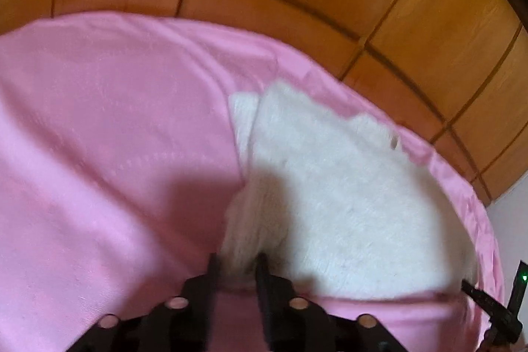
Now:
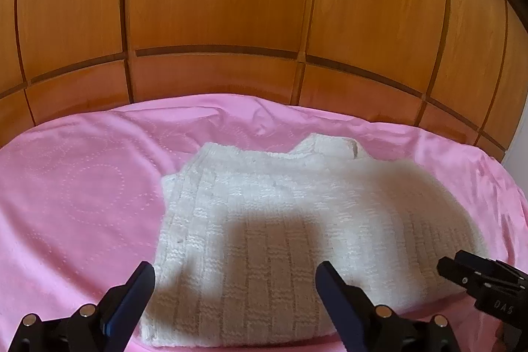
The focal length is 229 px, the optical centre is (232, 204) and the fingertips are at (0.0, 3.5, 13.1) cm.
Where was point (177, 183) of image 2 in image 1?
[264, 103]
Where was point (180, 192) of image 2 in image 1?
[270, 114]
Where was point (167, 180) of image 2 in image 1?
[241, 97]
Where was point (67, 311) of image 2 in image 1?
[81, 236]
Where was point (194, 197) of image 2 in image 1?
[284, 124]
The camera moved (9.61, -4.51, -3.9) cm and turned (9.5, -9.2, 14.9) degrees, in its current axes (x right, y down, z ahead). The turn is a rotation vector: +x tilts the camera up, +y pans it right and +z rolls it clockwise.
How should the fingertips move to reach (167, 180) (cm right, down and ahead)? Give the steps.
Match in image 1: (241, 97)
Lens distortion: small
Without the rotation = (241, 97) rotated by (-9.5, 9.2, -14.9) degrees = (254, 136)
Shift in x = 254 − 167 = 87 px
Pixels from centre = 254 − 232 = 22 px
Depth = (focal length × move right − pixels from centre × move ahead) ÷ shift = (229 × 9.61 − 22 × (-3.9)) ÷ 87 = (2200.69 − (-85.8)) ÷ 87 = 2286.49 ÷ 87 = 26.3 cm
Right of the camera ≈ -7.8 cm
Down from the camera ≈ -2.9 cm
From the fingertips = (right, down, depth) − fingertips = (-7.8, -2.9, 26.3) − (0.0, 3.5, 13.1) = (-7.8, -6.4, 13.2) cm
If I closed now, would that point be between the fingertips? no
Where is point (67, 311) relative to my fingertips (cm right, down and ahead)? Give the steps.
Match in image 1: (81, 236)
Lens distortion: too large to triangulate
Depth ≈ 15.7 cm
Right of the camera ≈ -15.7 cm
Down from the camera ≈ 10.2 cm
From the fingertips = (right, down, depth) − fingertips = (-15.7, 10.2, 15.7) − (0.0, 3.5, 13.1) = (-15.7, 6.7, 2.6) cm
If I closed now, would that point be between the fingertips? no
